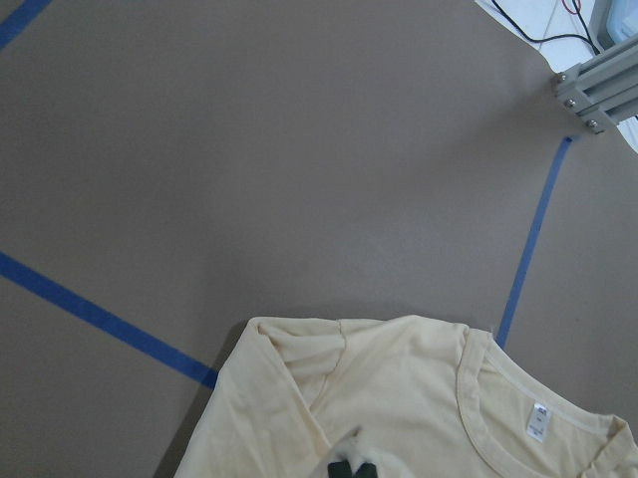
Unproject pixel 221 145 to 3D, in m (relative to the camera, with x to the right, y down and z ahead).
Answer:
(-0.065, -0.064, 0.307)

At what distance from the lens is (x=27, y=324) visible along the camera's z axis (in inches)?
9.60

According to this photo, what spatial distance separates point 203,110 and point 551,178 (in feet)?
1.056

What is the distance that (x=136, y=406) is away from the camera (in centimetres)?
25.7

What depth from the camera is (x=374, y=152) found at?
356 millimetres

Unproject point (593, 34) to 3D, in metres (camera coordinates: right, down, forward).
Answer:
(0.410, -0.311, 0.689)

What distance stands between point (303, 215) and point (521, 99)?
26.0 cm

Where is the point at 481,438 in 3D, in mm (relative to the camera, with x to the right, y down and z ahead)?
(121, 147, 344)

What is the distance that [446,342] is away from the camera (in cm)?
35.1

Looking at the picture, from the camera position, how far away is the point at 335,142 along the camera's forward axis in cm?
34.4

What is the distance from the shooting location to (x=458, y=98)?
0.404m

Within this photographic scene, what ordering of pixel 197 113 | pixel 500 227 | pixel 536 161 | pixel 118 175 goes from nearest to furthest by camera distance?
1. pixel 118 175
2. pixel 197 113
3. pixel 500 227
4. pixel 536 161

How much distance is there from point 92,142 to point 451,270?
26.8 cm

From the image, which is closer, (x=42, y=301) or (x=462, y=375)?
(x=42, y=301)

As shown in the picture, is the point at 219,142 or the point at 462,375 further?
the point at 462,375

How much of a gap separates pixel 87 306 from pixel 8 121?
0.112m

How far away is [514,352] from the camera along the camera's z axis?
1.235 feet

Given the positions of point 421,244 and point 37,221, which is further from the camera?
point 421,244

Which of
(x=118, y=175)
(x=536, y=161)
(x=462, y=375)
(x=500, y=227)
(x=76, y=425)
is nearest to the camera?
(x=76, y=425)

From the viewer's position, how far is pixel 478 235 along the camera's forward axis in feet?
1.261

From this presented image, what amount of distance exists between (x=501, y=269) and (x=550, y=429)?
134 mm

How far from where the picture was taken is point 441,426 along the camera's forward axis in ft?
1.091

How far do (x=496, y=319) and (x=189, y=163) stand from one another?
0.870 feet
